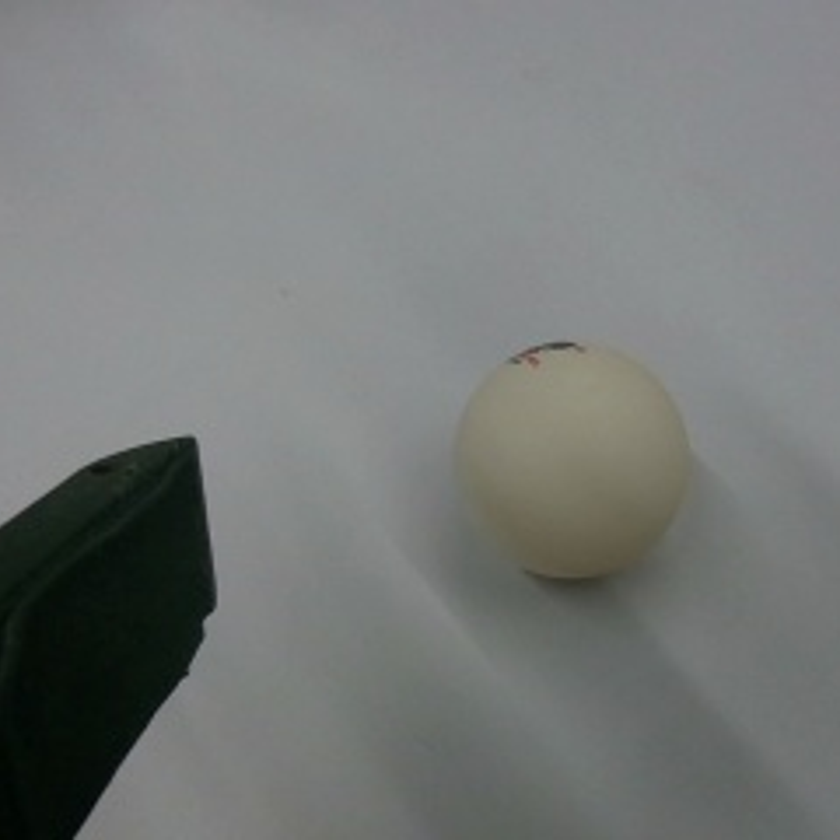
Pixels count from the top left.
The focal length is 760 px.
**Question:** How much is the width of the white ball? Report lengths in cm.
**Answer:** 3.7 centimeters.

